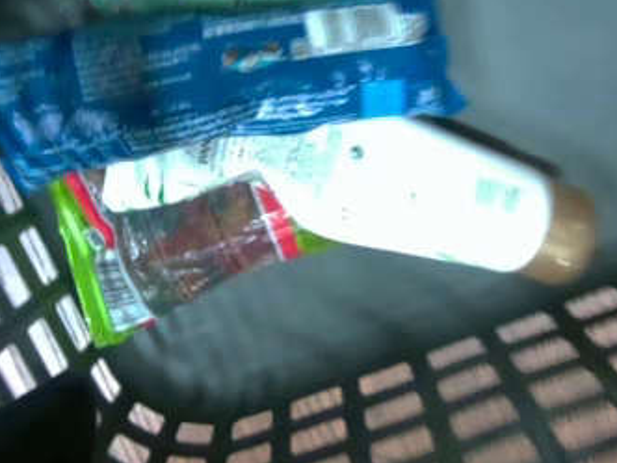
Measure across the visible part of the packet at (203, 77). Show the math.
Actual size ≈ 4.7 cm
Endpoints: (194, 15), (212, 139)
Size in the image = √((212 − 194)² + (139 − 15)²) = 125 px
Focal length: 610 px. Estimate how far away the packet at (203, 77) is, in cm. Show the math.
Depth = focal length × actual size / size in the image = 610 × 4.7 / 125 = 22.9 cm
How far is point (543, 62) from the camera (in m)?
0.287
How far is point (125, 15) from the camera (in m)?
0.230
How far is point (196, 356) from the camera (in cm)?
31.0
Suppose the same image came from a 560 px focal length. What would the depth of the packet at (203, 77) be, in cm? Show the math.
Depth = focal length × actual size / size in the image = 560 × 4.7 / 125 = 21.1 cm
